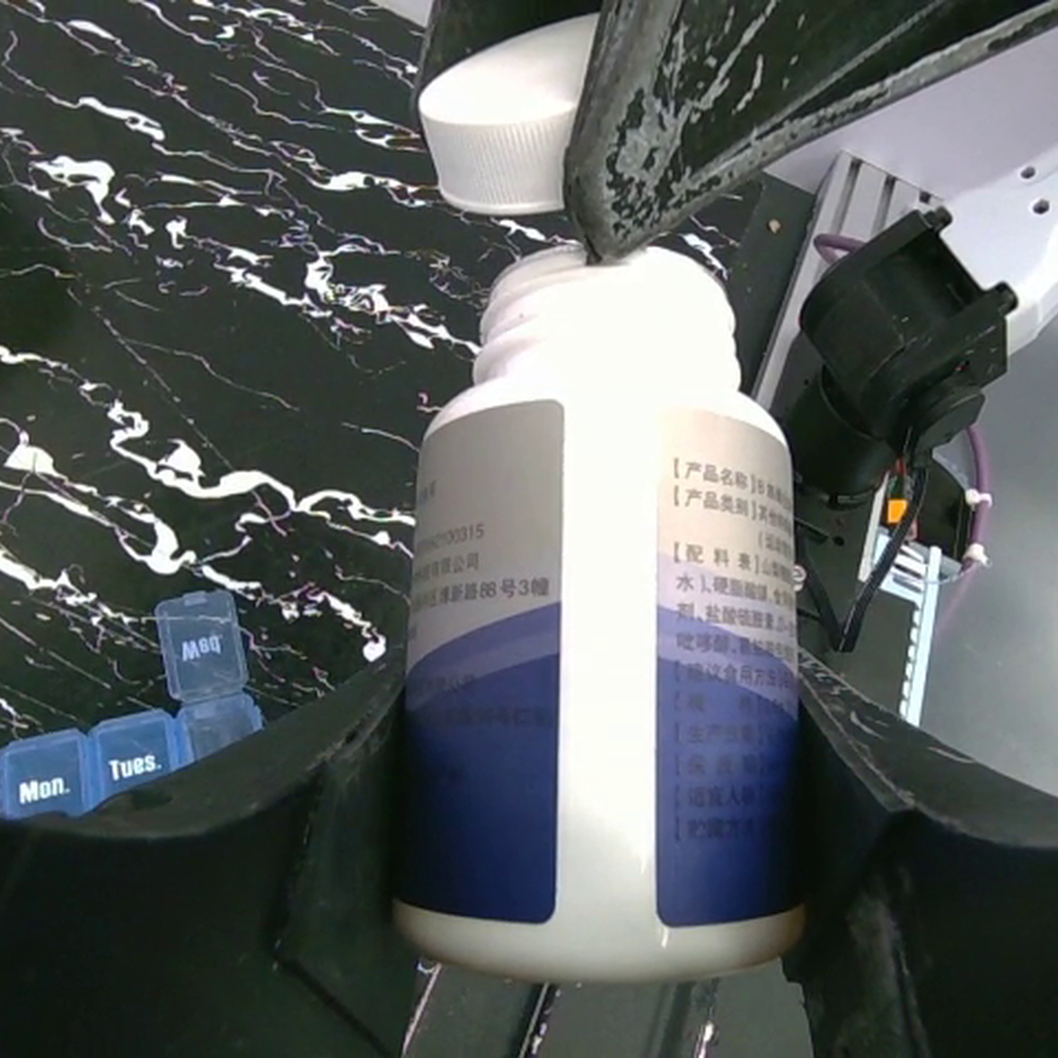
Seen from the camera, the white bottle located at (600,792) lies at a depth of 0.08 m.
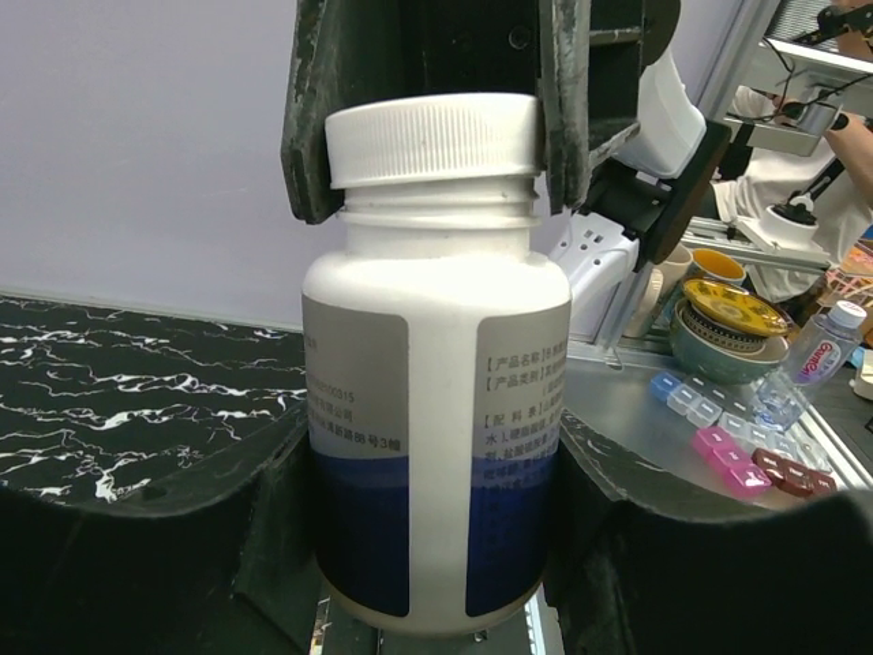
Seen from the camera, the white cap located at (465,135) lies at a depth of 0.08 m.
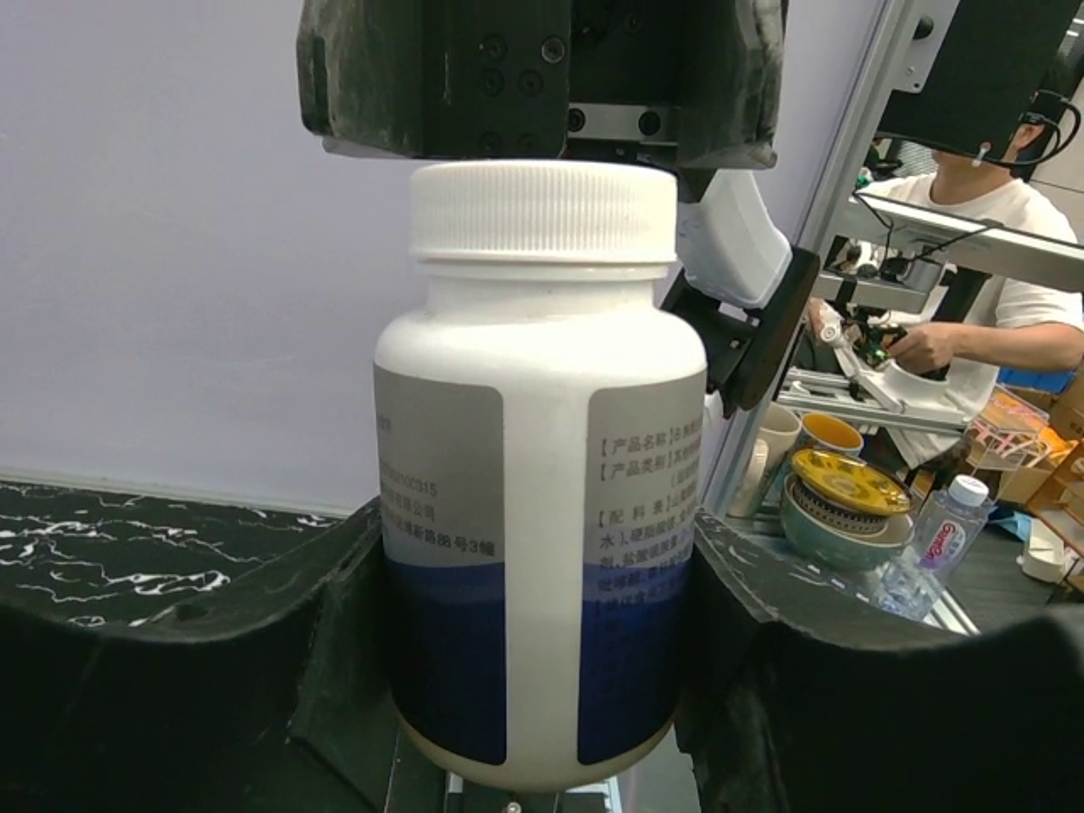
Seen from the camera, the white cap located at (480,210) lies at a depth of 0.08 m.
